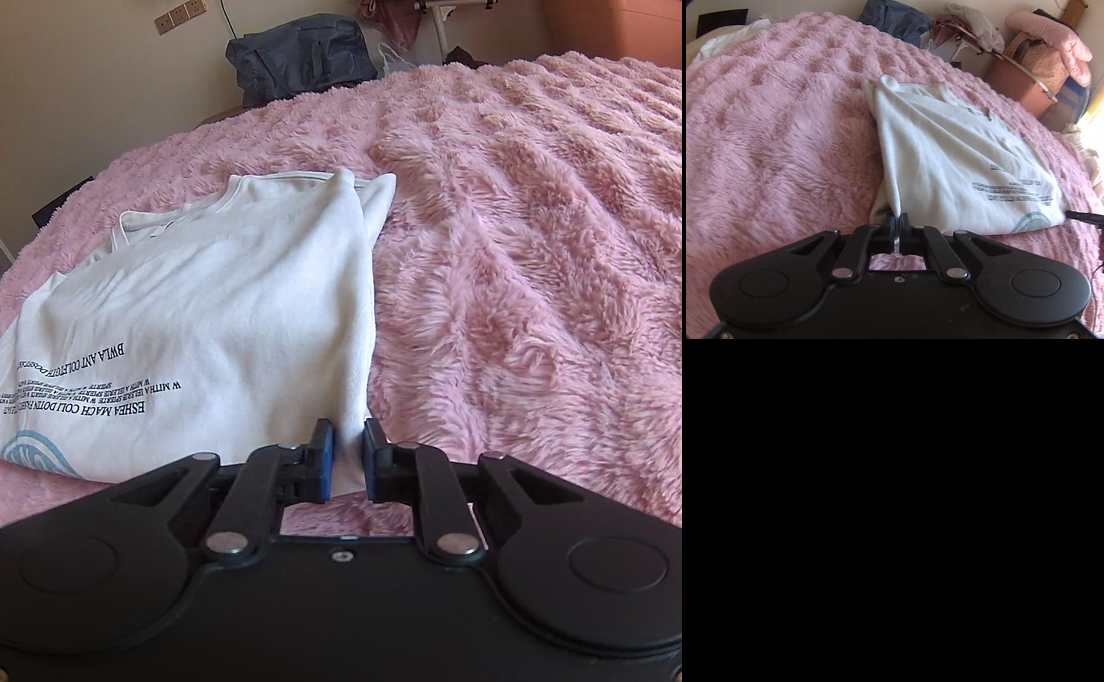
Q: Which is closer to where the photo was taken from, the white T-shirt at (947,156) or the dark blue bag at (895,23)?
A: white T-shirt
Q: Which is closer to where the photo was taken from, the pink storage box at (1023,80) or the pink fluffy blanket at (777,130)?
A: pink fluffy blanket
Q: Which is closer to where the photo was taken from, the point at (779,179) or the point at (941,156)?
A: point at (779,179)
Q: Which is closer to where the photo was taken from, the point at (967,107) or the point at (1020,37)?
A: point at (967,107)
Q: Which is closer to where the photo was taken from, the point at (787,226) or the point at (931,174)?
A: point at (787,226)
